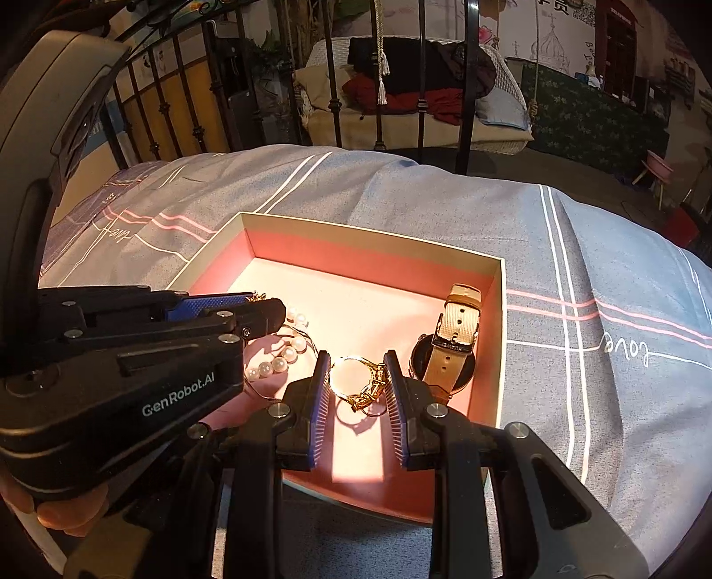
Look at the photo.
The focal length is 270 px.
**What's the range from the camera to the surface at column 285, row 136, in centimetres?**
Roughly 165.4 cm

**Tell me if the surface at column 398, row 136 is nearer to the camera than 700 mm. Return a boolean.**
False

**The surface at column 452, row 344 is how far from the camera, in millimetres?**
Roughly 113 mm

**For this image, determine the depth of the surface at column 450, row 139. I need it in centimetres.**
Roughly 99.0 cm

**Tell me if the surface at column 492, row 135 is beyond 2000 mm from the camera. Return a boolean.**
False

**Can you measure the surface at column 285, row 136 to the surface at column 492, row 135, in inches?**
Roughly 53.0 in

